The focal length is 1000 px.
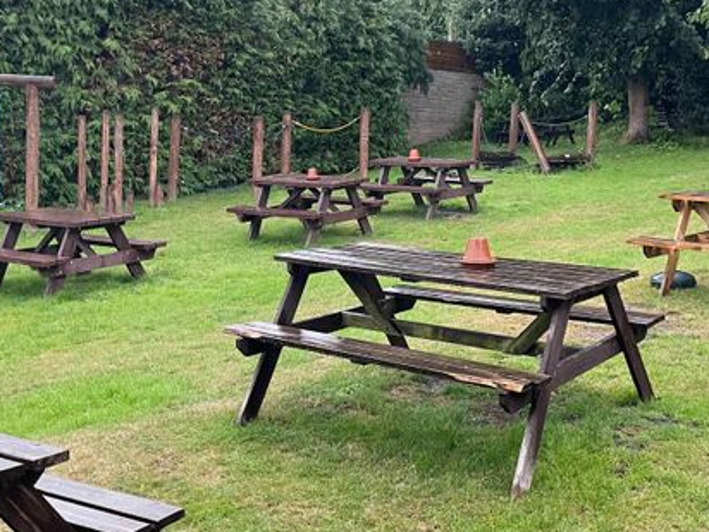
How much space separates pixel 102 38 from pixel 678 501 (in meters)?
11.4

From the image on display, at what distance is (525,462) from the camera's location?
3.48 meters

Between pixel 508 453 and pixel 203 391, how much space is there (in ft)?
5.72

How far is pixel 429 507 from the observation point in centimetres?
338

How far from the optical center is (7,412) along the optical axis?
15.7 feet

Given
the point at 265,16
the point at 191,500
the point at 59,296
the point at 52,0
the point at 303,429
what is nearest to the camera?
the point at 191,500

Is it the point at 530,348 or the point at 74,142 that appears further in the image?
the point at 74,142

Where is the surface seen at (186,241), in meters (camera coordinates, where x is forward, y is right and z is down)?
(10.19, -1.66, -0.25)

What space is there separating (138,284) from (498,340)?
4.38 metres

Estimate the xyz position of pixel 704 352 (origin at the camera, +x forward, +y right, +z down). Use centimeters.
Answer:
(517, 186, 46)

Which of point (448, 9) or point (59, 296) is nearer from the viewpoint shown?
point (59, 296)

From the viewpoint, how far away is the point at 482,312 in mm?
6250

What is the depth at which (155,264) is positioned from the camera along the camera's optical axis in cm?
889

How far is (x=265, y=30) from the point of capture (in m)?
15.0

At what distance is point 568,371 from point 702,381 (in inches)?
46.8

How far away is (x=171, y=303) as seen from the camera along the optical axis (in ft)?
23.6

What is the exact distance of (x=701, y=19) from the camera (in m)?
14.4

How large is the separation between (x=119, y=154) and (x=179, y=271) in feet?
13.0

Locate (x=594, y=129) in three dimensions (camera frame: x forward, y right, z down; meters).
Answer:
(15.69, 3.86, -2.18)

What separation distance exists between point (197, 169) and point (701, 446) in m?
11.5

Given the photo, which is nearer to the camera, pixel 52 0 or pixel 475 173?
pixel 52 0

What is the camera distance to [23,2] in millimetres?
12341

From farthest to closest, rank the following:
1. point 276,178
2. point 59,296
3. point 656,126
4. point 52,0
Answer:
point 656,126 → point 52,0 → point 276,178 → point 59,296
